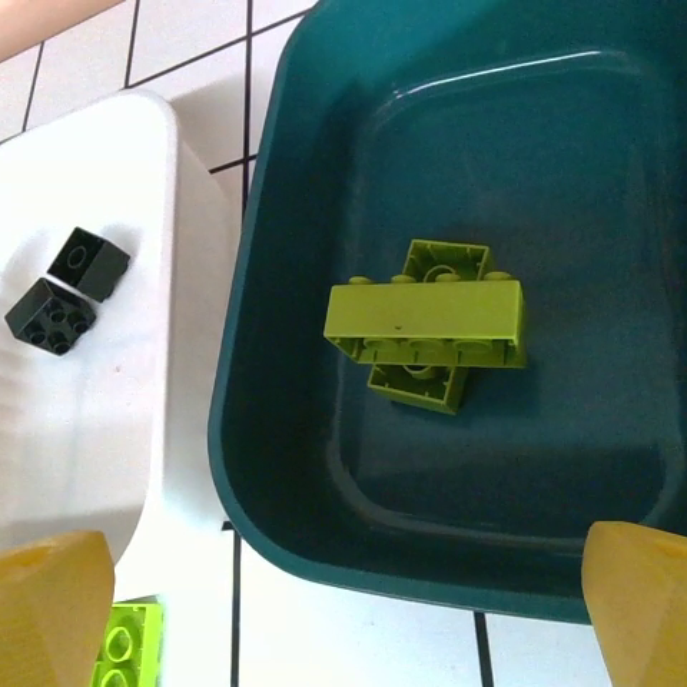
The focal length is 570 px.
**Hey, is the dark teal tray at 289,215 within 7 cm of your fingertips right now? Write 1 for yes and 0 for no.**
0

